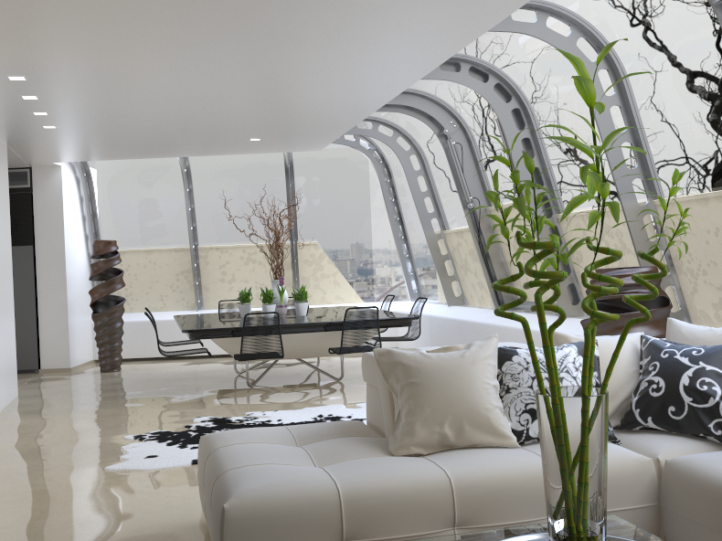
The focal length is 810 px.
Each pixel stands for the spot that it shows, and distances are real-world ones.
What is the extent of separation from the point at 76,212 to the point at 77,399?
158 inches

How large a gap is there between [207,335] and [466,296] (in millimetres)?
4050

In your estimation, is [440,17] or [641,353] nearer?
[641,353]

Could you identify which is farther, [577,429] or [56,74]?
[56,74]

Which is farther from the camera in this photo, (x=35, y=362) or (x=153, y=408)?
(x=35, y=362)

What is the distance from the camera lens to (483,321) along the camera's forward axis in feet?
30.1

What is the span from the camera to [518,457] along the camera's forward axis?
3.46 metres

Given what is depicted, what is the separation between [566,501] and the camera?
88.7 inches

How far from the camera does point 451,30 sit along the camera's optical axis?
18.2 ft

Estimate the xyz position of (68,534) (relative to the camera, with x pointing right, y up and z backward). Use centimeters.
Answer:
(-151, -136, -416)

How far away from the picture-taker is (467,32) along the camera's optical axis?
562 centimetres

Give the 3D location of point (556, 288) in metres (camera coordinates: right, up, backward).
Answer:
(0.58, -0.05, -2.42)

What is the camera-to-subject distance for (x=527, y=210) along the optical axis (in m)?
2.33

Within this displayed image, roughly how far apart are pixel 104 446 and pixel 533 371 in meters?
3.83

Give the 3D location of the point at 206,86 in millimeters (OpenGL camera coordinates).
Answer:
(-1317, 1566, -6861)

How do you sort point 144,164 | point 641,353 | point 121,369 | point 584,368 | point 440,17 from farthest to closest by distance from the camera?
point 144,164 > point 121,369 > point 440,17 > point 641,353 > point 584,368

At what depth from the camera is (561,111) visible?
7.30 m

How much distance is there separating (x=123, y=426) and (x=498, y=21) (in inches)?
180

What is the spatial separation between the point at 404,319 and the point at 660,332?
3.51 m

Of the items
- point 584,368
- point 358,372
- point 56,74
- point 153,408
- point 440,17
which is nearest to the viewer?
point 584,368

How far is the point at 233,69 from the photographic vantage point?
20.8ft

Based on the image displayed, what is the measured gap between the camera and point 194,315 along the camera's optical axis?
1053 cm

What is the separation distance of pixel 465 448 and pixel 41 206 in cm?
926
